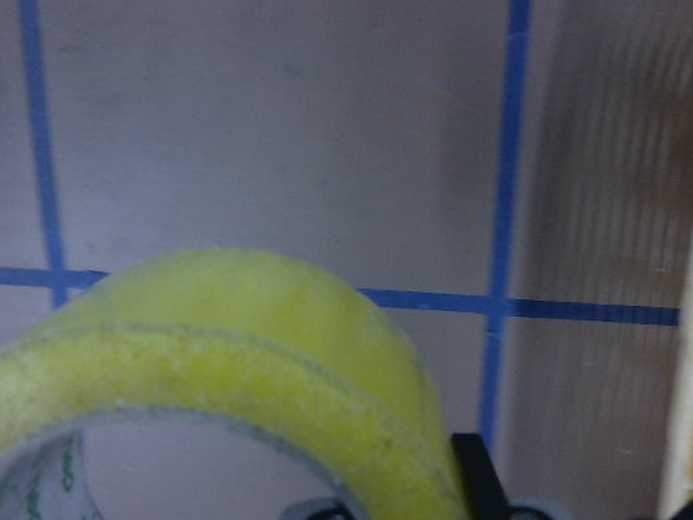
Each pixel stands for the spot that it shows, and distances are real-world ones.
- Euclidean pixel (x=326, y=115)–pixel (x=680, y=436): 25.0 centimetres.
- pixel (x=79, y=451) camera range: 17.1 centimetres.
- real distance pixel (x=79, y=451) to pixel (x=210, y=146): 18.4 centimetres.
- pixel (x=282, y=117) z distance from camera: 31.1 centimetres.
